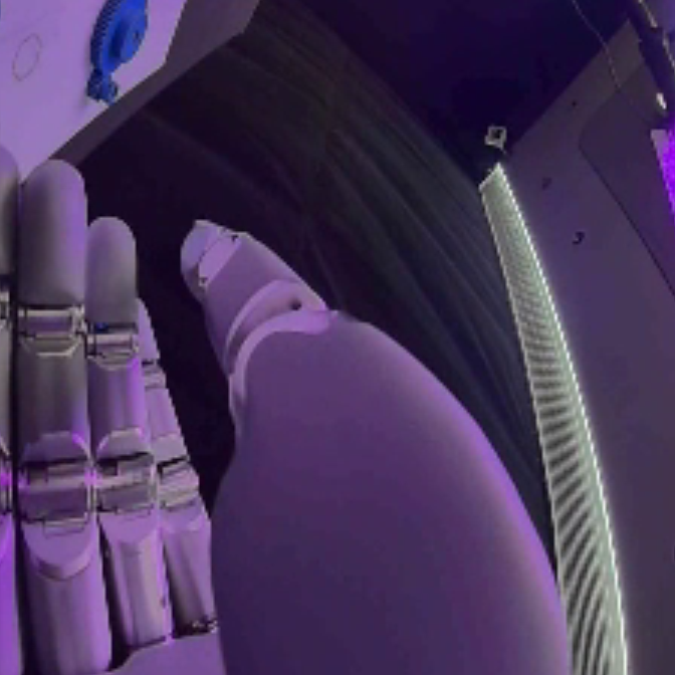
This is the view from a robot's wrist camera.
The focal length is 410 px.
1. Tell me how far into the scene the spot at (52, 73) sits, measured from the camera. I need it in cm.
20.5 cm.
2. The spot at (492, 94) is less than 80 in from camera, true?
No.
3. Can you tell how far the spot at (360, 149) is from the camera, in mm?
1579 mm.
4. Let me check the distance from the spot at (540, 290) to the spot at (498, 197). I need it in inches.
33.9 in.
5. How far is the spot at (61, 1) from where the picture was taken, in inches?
6.8 in.
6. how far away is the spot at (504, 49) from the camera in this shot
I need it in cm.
256.2 cm.
